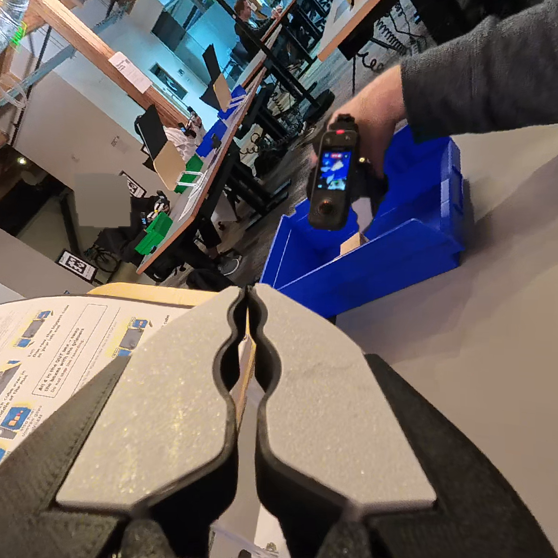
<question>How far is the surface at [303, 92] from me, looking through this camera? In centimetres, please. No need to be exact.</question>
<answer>Estimated at 417 centimetres.</answer>
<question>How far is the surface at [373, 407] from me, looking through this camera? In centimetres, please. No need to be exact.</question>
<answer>Estimated at 8 centimetres.</answer>
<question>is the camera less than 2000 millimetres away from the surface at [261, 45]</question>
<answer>No</answer>
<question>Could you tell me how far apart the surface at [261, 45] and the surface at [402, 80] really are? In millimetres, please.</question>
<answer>Approximately 4143 millimetres.</answer>
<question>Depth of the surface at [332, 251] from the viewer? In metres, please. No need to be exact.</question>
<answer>The camera is 0.75 metres from the surface at [332, 251].</answer>
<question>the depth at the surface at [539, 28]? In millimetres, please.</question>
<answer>That's 423 millimetres.</answer>
